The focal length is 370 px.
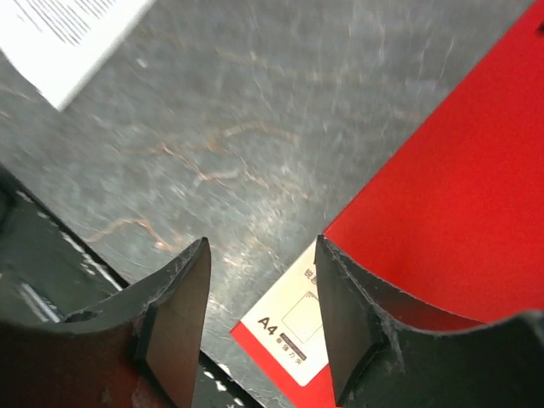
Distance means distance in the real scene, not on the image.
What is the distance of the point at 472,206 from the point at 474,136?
1.73 inches

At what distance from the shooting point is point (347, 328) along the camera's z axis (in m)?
0.09

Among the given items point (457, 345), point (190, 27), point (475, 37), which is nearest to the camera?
point (457, 345)

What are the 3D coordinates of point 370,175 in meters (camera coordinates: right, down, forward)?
(0.068, -0.020, 0.256)

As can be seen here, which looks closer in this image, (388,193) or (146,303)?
(146,303)

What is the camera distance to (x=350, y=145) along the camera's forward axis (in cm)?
26.2

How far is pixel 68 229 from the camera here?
13.05 inches

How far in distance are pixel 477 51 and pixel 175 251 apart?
25.9cm

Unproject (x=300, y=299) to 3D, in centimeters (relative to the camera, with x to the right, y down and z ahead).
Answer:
(2.0, 6.7, 25.8)

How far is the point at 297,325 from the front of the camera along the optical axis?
0.26m

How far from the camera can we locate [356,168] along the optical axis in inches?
10.19

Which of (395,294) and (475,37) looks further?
(475,37)

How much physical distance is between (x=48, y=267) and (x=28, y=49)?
22.0 centimetres

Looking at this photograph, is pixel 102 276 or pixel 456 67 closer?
pixel 456 67

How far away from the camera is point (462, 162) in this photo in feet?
0.76

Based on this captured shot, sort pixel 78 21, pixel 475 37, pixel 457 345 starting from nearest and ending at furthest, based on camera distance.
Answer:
pixel 457 345 < pixel 475 37 < pixel 78 21

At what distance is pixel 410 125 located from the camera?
0.824 feet

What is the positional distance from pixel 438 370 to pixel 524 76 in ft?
0.79

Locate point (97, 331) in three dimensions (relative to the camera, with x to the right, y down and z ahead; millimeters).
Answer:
(-25, 19, 53)

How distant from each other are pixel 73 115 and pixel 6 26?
0.466 feet

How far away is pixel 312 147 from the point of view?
0.27m

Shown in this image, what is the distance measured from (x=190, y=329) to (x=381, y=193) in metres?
0.18

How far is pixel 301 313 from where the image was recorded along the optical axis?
0.26 meters
